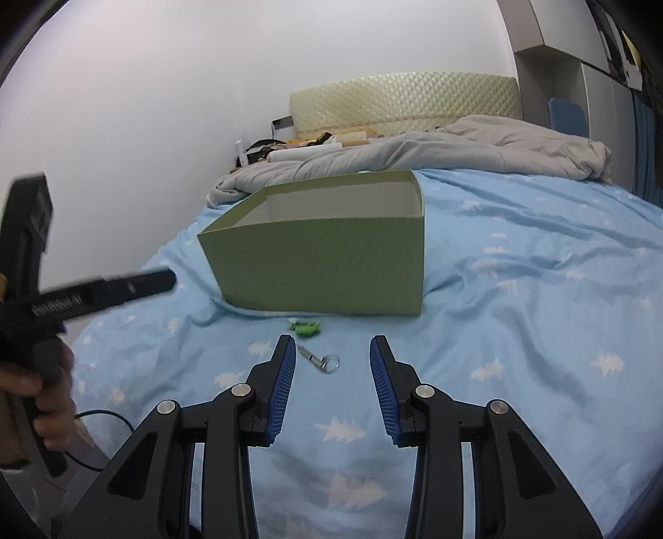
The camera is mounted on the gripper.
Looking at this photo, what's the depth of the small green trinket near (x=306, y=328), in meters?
approximately 0.247 meters
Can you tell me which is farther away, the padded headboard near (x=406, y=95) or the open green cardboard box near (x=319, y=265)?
the padded headboard
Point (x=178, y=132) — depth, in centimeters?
approximately 110.7 centimeters
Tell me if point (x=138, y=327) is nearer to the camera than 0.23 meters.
no
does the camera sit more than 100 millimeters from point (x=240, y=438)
no
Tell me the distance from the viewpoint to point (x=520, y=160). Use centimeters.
approximately 56.8 centimeters
